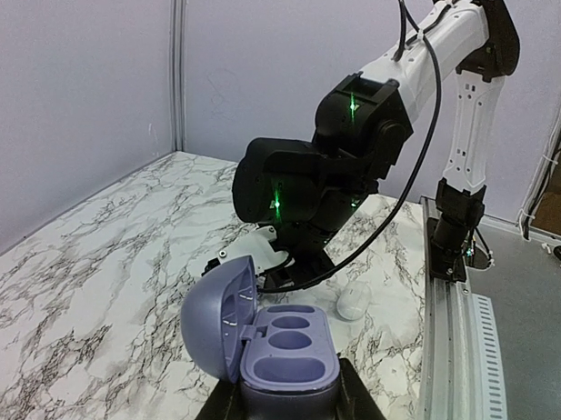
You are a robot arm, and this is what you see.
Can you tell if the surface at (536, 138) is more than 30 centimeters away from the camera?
yes
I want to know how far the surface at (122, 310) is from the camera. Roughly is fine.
36 centimeters
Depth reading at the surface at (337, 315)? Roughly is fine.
39 centimeters
